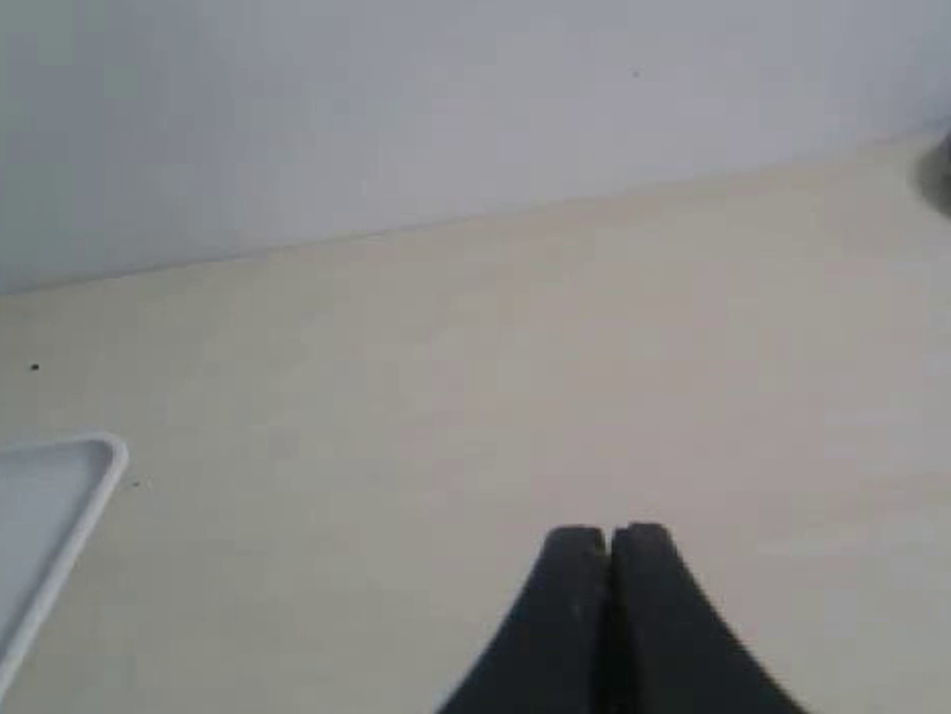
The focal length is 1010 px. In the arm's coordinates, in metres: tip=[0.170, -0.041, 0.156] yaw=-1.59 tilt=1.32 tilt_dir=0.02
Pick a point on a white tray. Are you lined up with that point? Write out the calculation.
White tray: at (19, 508)
Where the gripper would land if lowered vertically: below the image
Error right in the image ≈ -0.277 m
Error up in the image ≈ 0.245 m
Image right, in the arm's axes = (cos(yaw), sin(yaw)) = (cos(-1.59), sin(-1.59)) = (-0.019, -1.000)
Image up, in the arm's axes = (-sin(yaw), cos(yaw)) = (1.000, -0.019)
Move = error right × image right + error up × image up = -0.277 × (-0.019, -1.000) + 0.245 × (1.000, -0.019) = (0.250, 0.272) m
New position = tip + move = (0.170, -0.041) + (0.250, 0.272) = (0.420, 0.231) m
Length of the move = √(0.250² + 0.272²) = 0.369 m
Lined up (within 0.02 m)? 0.369 ≥ 0.02, so no
